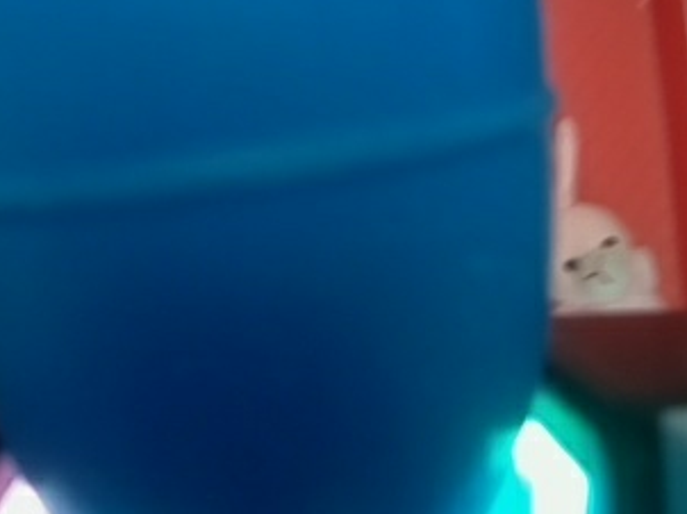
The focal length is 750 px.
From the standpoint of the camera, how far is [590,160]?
0.30 m

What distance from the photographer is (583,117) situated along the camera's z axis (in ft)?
0.98

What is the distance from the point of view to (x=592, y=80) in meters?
0.30

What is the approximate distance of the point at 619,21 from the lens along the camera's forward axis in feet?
0.98

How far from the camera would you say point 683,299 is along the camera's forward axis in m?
0.31
